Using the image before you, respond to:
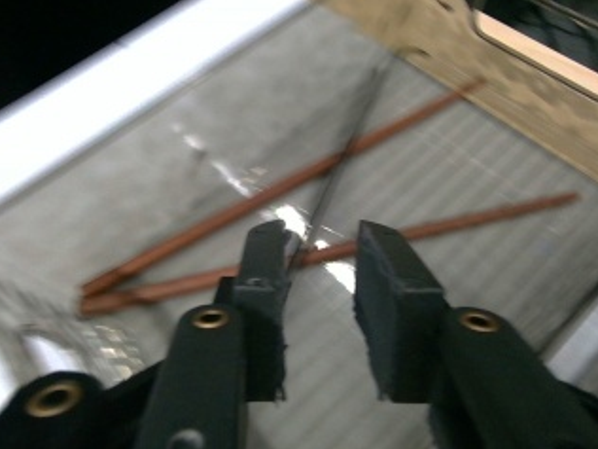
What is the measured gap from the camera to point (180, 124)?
0.177 metres

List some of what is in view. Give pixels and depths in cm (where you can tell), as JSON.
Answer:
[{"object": "thin black chopstick", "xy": [351, 129], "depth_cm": 23.9}, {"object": "see-through bin", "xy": [163, 158]}]

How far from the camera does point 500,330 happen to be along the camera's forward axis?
0.067 metres

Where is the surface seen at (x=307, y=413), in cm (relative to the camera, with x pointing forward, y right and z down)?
(17.3, 0.3, 8.0)

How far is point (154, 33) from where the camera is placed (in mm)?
292

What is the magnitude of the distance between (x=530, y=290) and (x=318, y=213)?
4.12 inches

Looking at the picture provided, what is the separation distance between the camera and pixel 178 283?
0.194m

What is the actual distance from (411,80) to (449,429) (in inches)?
8.98

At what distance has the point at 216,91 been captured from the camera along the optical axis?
180 mm

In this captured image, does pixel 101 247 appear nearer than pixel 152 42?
Yes

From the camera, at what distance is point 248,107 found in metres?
0.201

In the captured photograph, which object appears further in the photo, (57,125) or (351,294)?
(57,125)

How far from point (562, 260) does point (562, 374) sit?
0.052m

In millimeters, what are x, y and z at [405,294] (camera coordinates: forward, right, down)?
(72, 18, 12)

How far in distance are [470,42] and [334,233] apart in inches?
5.39

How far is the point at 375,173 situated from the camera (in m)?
0.225

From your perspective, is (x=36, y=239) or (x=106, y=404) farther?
(x=36, y=239)

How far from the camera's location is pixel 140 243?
0.206 meters
